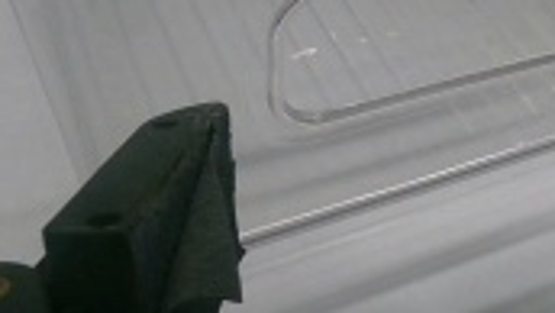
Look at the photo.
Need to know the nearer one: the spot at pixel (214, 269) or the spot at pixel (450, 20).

spot at pixel (214, 269)

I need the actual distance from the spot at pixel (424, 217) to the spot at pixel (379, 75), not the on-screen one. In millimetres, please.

47

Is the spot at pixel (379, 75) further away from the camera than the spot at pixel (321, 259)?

yes

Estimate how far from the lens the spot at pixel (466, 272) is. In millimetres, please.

153

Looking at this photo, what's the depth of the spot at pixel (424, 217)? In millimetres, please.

163

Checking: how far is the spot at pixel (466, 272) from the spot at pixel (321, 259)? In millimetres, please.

33

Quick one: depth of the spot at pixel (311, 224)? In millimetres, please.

161

